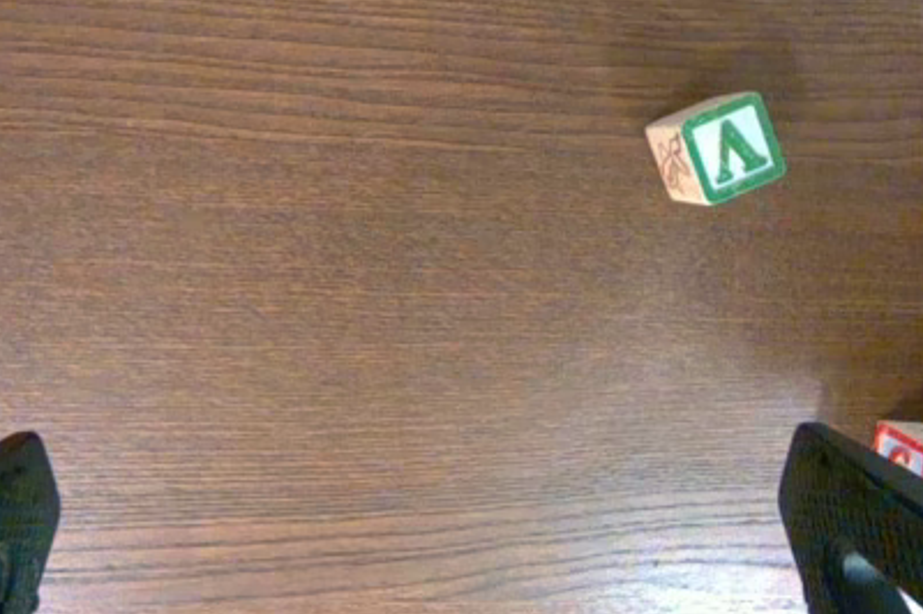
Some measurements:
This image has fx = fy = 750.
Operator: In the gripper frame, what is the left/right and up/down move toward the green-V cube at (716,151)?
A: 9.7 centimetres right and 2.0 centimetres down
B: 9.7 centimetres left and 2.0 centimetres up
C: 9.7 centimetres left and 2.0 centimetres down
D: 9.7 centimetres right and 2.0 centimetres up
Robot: A: 9.7 centimetres right and 2.0 centimetres down
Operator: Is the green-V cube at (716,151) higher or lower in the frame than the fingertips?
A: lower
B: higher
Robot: B: higher
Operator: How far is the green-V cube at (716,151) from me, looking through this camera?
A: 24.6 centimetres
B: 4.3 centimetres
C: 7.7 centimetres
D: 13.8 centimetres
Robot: A: 24.6 centimetres
